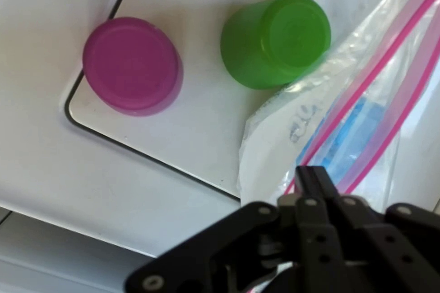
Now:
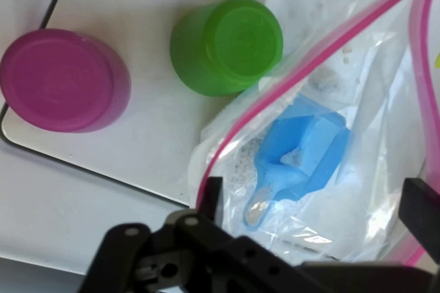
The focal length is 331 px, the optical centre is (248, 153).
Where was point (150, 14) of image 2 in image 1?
[204, 10]
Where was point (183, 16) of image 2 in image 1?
[234, 13]
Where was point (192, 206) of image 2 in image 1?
[231, 193]
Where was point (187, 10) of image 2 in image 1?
[237, 7]
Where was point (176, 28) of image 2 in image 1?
[227, 24]
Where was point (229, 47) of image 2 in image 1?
[282, 39]
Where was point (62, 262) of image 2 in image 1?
[112, 236]
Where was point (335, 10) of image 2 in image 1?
[376, 11]
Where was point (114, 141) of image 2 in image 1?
[165, 127]
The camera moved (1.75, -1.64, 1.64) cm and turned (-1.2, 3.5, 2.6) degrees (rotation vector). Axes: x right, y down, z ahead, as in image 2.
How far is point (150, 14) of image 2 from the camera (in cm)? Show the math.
Same point in image 1: (204, 10)
Lens distortion: small
Corrected for the turn = (204, 10) rotated by (1.2, -3.5, -2.6) degrees = (176, 3)
Parallax in x = 176 − 150 = 26 px
Pixels from centre = 176 − 248 = -72 px
Depth = (focal length × move right − pixels from centre × move ahead) ÷ parallax = (331 × 1.75 − (-72) × 1.64) ÷ 26 = (579.25 − (-118.08)) ÷ 26 = 697.33 ÷ 26 = 26.8 cm
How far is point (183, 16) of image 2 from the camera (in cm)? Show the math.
Same point in image 1: (234, 13)
Lens distortion: small
Corrected for the turn = (234, 13) rotated by (1.2, -3.5, -2.6) degrees = (207, 5)
Parallax in x = 207 − 183 = 24 px
Pixels from centre = 207 − 248 = -41 px
Depth = (focal length × move right − pixels from centre × move ahead) ÷ parallax = (331 × 1.75 − (-41) × 1.64) ÷ 24 = (579.25 − (-67.24)) ÷ 24 = 646.49 ÷ 24 = 26.9 cm
